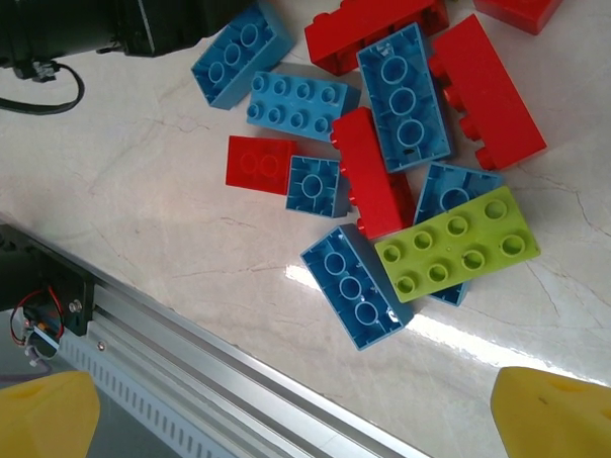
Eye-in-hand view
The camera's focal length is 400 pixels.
- If things can only be pushed rightward in the camera's view, which of the blue lego brick seen at <342, 261> or the thin lime green lego seen at <481, 238> should be pushed to widen the gap between them?
- The thin lime green lego.
- From the camera's view, which of left or right makes the statement 'the blue lego brick seen at <342, 261> lies to the ___ of the thin lime green lego seen at <481, 238>' untrue?
- Right.
